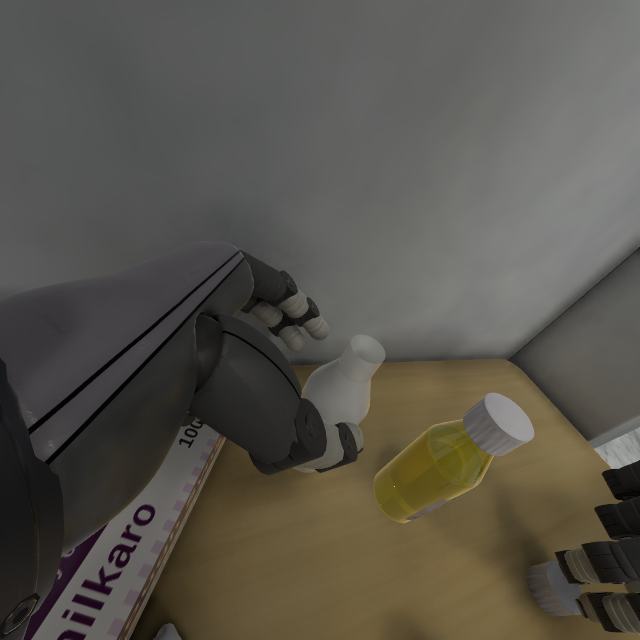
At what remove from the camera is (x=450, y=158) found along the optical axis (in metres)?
0.19

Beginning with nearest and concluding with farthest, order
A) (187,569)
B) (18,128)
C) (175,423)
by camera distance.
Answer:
(175,423) → (18,128) → (187,569)

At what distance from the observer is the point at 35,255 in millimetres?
159

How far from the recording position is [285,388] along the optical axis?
8.5 cm

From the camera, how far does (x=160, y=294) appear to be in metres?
0.07

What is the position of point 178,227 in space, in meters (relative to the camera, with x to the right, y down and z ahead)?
(-0.084, -0.055, 0.170)

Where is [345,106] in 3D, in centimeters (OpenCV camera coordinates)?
(1.3, -11.2, 15.1)

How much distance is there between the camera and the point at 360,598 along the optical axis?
18.0 cm

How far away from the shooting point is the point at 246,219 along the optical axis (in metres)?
0.18

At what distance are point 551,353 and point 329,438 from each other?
0.45 metres

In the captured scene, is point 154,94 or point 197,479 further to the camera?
point 197,479

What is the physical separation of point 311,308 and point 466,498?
225 mm

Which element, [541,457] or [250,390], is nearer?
[250,390]

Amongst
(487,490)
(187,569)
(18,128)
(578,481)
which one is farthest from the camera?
(578,481)

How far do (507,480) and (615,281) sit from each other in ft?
0.92

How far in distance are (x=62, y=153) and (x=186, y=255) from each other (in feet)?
0.34

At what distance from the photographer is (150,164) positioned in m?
0.14

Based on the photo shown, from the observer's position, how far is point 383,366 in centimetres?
34.3

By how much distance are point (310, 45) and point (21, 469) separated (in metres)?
0.17

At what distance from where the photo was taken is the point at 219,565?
169mm

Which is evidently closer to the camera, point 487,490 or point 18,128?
point 18,128

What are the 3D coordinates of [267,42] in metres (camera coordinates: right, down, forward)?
(-0.023, -0.121, 0.126)

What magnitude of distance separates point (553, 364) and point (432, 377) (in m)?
0.20
